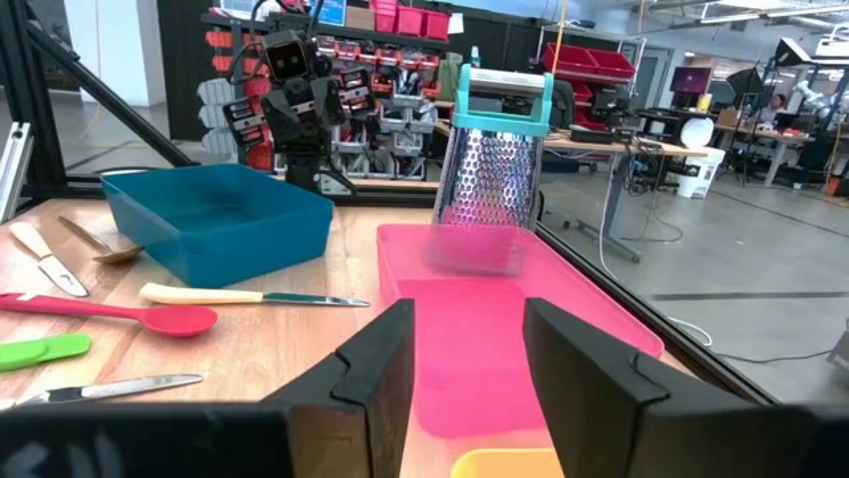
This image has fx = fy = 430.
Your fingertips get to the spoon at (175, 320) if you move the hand 0.228 metres to the left, 0.139 metres down and 0.221 metres forward.
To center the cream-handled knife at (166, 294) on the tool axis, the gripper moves 0.257 metres to the left and 0.134 metres down.
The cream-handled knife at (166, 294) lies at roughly 0.399 metres from the camera.
